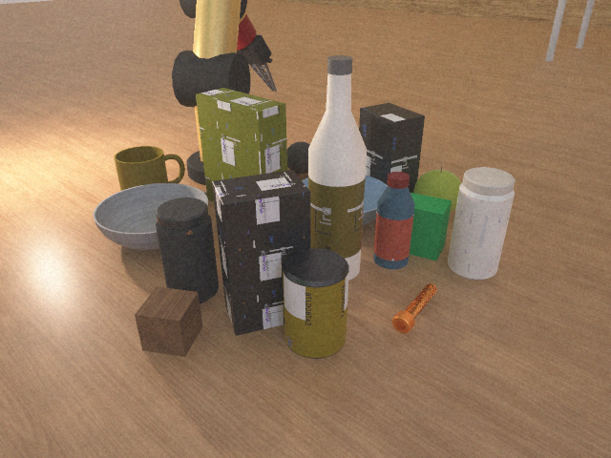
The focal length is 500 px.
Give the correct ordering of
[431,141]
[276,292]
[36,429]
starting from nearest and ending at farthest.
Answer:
[36,429] → [276,292] → [431,141]

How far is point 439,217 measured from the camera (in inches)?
28.30

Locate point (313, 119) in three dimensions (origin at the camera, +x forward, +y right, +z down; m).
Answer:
(1.368, 0.022, -0.301)

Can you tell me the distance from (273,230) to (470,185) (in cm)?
27.6

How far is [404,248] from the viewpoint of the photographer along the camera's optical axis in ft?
2.37

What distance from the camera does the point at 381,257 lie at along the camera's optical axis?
0.73 m

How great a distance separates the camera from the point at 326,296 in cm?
53.0

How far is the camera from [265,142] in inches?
30.97

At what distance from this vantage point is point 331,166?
0.62m

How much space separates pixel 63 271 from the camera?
736 mm

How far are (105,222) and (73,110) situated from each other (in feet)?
2.71

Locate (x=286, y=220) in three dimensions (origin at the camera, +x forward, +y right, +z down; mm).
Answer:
(557, -21, -9)

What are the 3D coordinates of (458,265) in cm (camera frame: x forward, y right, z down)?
(70.7, 21.8, 5.2)

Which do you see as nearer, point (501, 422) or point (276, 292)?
point (501, 422)

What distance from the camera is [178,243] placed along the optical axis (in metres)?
0.61

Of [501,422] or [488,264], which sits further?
[488,264]

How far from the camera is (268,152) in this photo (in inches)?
31.44

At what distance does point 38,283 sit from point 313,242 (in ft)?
1.30

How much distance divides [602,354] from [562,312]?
0.08 metres

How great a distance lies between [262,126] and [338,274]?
329mm

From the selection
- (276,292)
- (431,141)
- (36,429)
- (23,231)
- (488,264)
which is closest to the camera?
(36,429)

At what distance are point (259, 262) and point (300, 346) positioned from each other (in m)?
0.11

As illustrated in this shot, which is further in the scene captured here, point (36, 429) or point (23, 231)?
point (23, 231)
